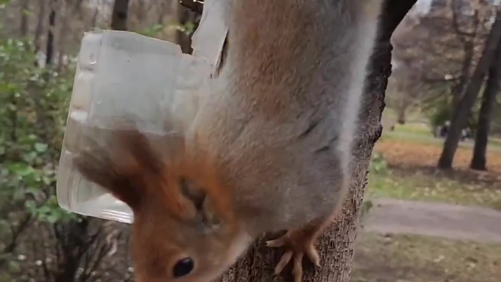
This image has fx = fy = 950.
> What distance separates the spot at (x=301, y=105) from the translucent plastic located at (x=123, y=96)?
106 millimeters
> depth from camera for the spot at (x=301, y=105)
554 millimeters
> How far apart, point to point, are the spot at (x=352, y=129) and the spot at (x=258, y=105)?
74 millimeters
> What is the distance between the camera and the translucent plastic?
515 millimeters
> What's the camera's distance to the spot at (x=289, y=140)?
555 millimeters
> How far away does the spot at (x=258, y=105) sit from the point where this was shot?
547 millimeters
